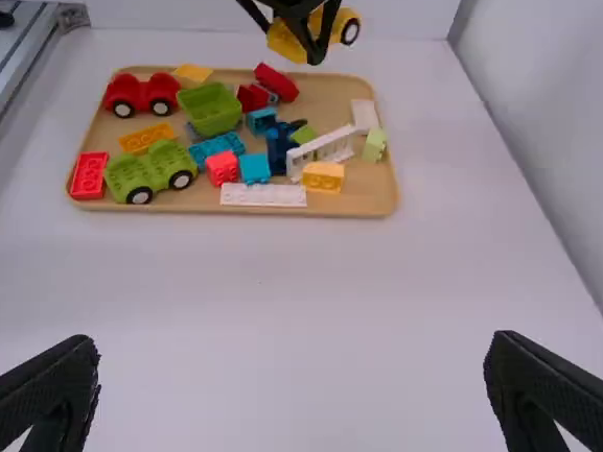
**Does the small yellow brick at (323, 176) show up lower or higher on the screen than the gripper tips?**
In the photo, the small yellow brick at (323, 176) appears higher than the gripper tips.

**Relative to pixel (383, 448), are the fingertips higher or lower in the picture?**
In the picture, the fingertips appear higher than pixel (383, 448).

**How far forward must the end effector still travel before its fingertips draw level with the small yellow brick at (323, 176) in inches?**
Around 14.5 in forward.

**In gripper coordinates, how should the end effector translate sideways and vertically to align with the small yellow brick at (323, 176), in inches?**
To line the gripper up with the small yellow brick at (323, 176) in its own frame, it should move 1.3 in right and 4.0 in down.

